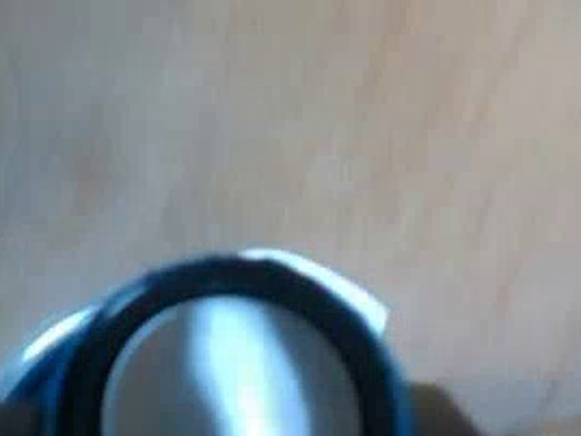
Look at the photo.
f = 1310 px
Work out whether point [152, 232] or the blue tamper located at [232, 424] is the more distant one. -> point [152, 232]
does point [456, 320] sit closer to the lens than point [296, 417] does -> No
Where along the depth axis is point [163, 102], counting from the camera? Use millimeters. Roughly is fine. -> 223
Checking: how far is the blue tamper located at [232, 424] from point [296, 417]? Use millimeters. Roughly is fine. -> 4
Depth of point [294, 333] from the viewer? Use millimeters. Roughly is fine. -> 92
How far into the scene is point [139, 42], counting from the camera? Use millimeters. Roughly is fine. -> 226
